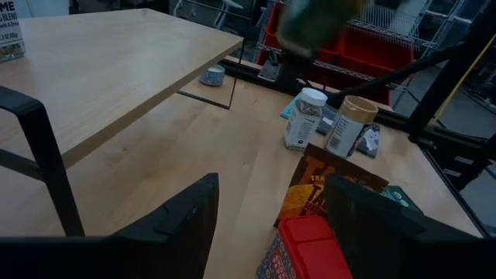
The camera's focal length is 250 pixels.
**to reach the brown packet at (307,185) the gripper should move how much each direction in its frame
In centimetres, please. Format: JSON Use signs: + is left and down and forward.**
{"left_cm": -5, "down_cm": 8, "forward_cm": 13}

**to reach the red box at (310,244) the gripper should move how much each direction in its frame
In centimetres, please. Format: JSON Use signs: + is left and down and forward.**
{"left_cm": -4, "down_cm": 9, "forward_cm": 6}

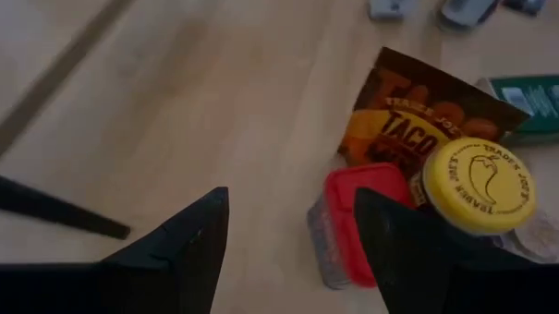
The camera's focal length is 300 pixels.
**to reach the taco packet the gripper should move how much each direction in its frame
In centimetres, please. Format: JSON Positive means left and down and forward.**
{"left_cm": -8, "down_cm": -1, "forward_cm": 9}

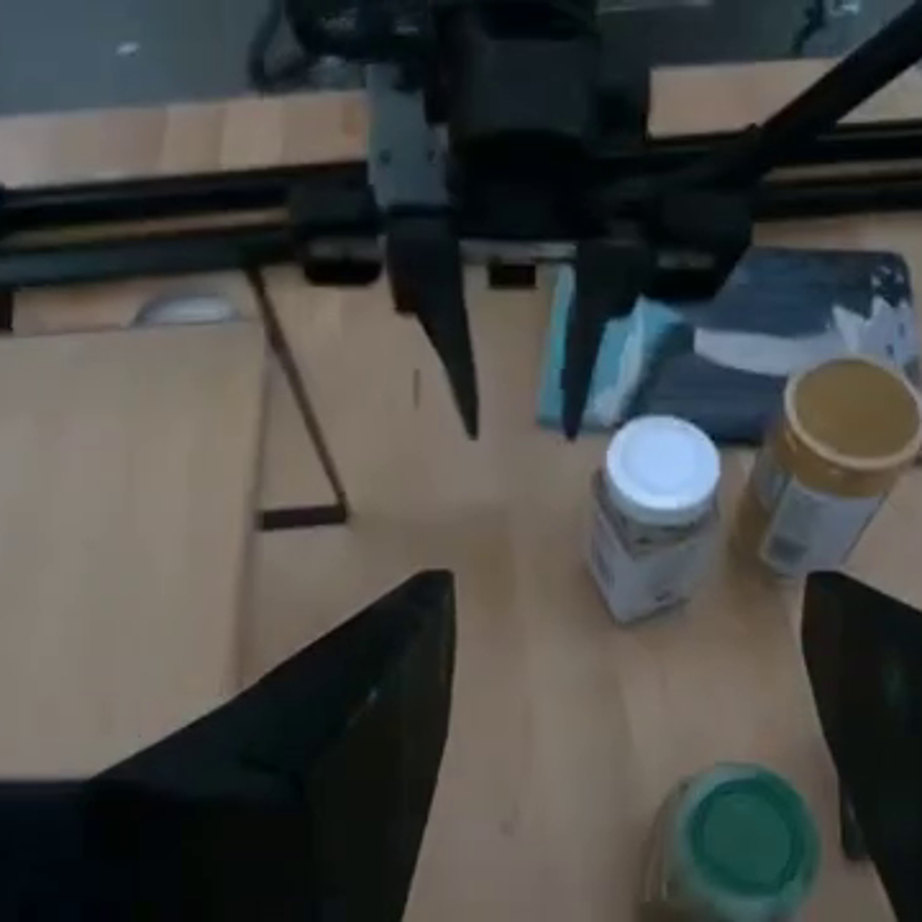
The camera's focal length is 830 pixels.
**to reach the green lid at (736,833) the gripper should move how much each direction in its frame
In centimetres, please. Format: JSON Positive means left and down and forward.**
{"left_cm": -4, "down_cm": 13, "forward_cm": 10}

